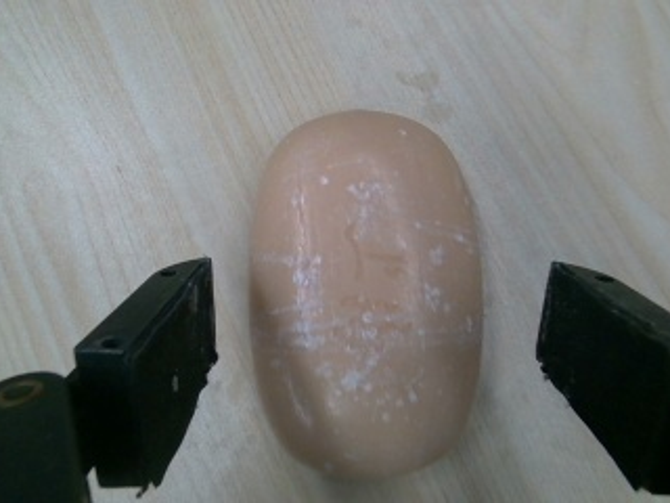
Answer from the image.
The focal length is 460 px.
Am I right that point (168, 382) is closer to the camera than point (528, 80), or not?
yes
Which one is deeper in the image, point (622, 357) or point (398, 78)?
point (398, 78)
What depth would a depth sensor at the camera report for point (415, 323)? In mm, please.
approximately 104 mm
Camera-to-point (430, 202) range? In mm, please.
approximately 109 mm
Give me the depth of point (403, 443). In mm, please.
approximately 105 mm
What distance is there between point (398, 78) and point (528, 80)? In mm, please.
approximately 40 mm
